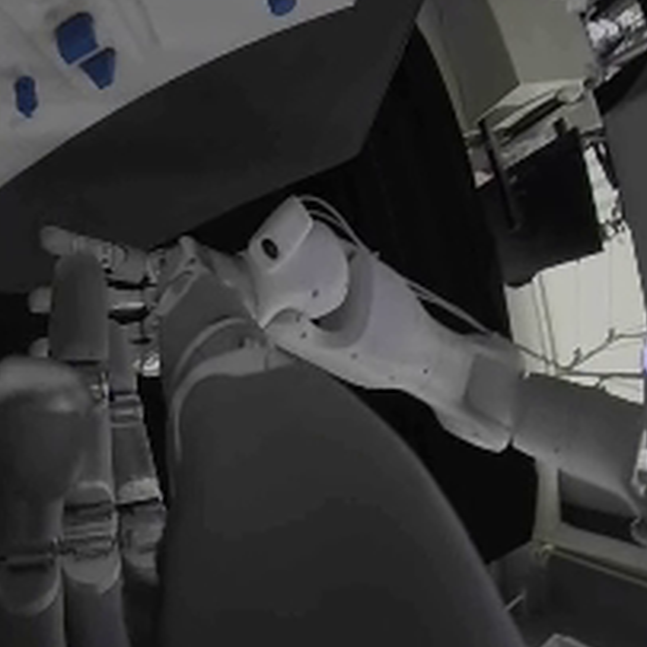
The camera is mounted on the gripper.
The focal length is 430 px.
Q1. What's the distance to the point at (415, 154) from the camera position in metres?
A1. 1.52 m

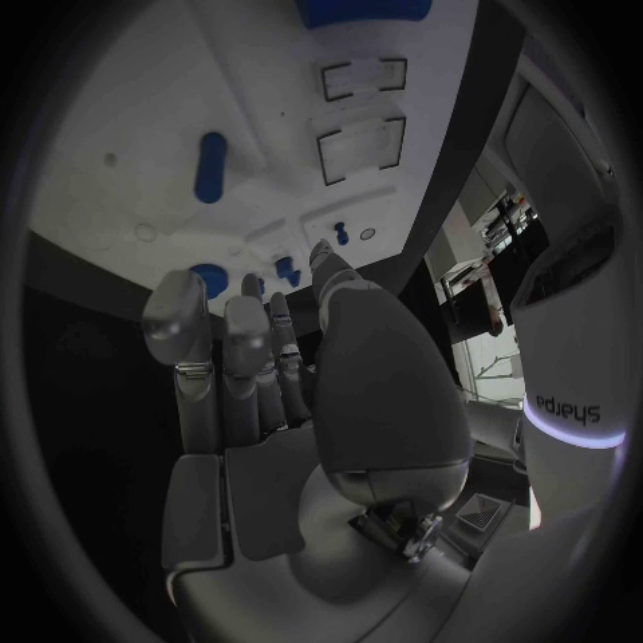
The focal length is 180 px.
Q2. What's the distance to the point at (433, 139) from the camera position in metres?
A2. 0.12 m

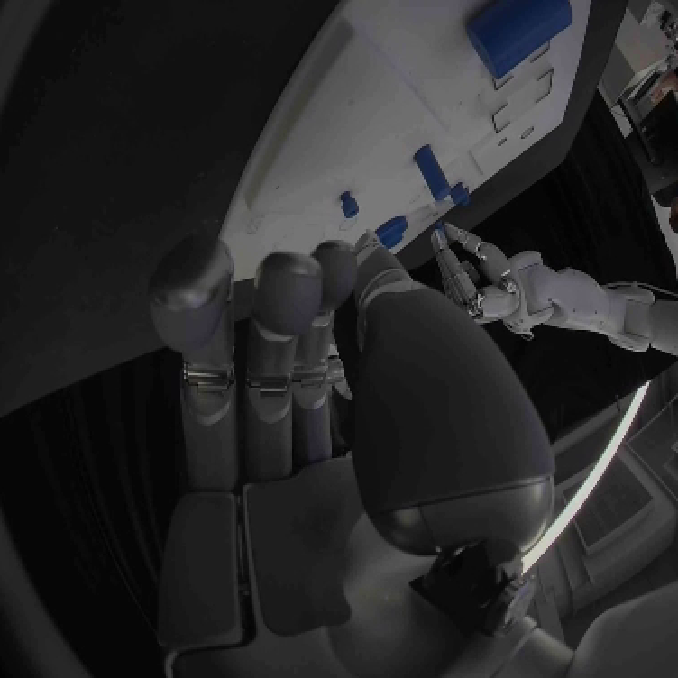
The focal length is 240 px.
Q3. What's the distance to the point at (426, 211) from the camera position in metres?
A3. 0.34 m

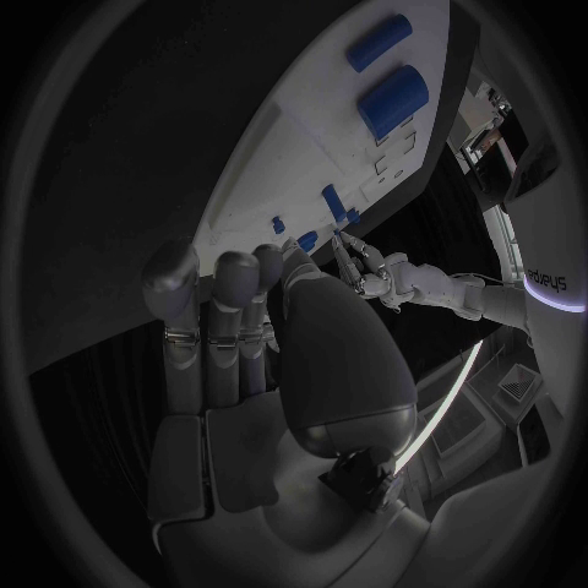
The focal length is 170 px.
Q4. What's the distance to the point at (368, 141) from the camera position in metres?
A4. 0.15 m

